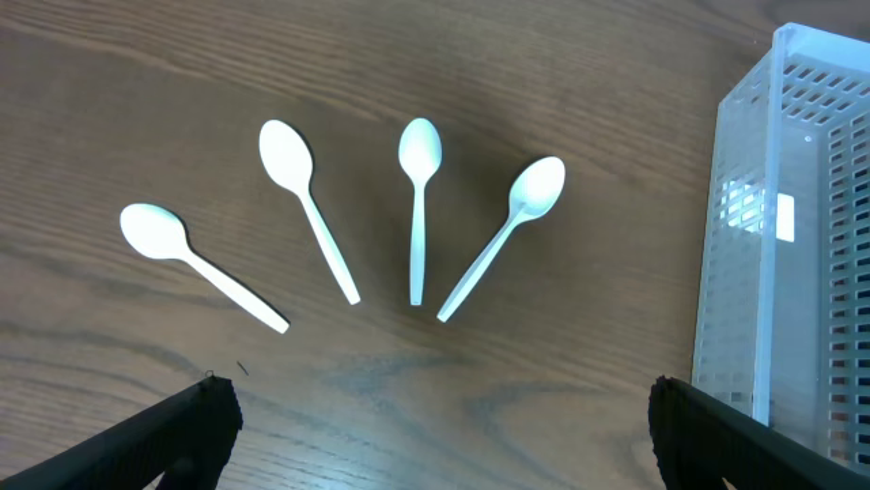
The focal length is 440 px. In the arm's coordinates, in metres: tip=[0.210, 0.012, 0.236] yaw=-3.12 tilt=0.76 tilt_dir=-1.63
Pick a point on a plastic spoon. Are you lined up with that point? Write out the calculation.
Plastic spoon: pixel (286, 154)
Where the gripper would land if lowered straight down: (409, 389)
Gap right in the image ≈ -0.109 m
Gap up in the image ≈ 0.182 m
Image right, in the arm's axes = (cos(yaw), sin(yaw)) = (cos(-3.12), sin(-3.12)) = (-1.000, -0.022)
Image up, in the arm's axes = (-sin(yaw), cos(yaw)) = (0.022, -1.000)
Move = gap right · image right + gap up · image up = -0.109 · (-1.000, -0.022) + 0.182 · (0.022, -1.000) = (0.113, -0.180) m
Target = tip + move = (0.210, 0.012) + (0.113, -0.180) = (0.323, -0.168) m
Distance to move = √(0.113² + (-0.180)²) = 0.213 m
Lined up (within 0.02 m)? 0.213 ≥ 0.02, so no
